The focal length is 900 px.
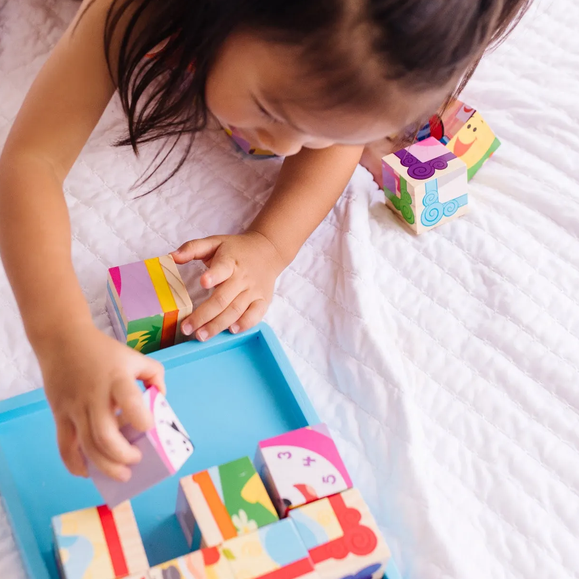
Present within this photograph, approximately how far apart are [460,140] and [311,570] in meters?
0.47

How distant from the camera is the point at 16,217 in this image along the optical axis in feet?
2.32

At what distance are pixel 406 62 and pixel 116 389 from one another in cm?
29

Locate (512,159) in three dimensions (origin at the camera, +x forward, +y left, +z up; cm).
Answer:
(95, -23, 14)

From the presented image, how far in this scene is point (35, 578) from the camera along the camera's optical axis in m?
0.62

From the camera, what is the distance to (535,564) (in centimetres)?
71

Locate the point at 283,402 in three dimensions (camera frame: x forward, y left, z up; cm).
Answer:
(77, 1, -10)

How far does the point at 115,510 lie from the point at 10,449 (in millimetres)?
123

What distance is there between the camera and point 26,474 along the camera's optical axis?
0.69m

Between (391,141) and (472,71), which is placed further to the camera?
(391,141)

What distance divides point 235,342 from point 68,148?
0.22 metres

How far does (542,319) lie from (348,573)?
0.32 metres

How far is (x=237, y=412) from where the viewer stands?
758 millimetres

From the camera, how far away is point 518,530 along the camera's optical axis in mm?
724

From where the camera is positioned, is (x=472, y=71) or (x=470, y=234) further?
(x=470, y=234)

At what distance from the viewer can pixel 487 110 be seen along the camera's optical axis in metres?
1.00

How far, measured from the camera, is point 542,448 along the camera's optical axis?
0.76 metres

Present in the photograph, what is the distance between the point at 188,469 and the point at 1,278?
236 millimetres

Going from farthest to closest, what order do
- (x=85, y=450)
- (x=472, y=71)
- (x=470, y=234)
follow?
(x=470, y=234) → (x=472, y=71) → (x=85, y=450)

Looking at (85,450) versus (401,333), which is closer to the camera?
(85,450)

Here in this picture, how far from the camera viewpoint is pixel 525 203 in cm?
92

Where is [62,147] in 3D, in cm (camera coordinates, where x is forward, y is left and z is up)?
(75, 19, 12)

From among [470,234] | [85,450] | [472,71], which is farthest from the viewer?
[470,234]
